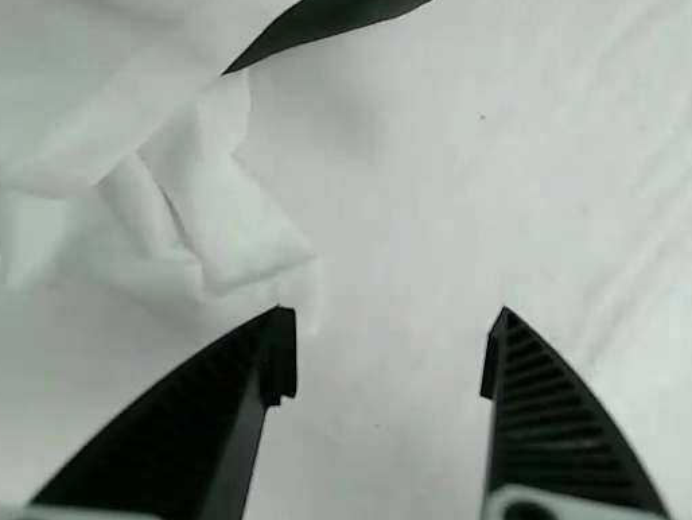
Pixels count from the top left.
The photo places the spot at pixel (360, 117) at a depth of 17.1cm.
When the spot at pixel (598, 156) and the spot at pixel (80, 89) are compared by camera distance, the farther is the spot at pixel (598, 156).
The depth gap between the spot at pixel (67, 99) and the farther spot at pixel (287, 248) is 3.5cm.
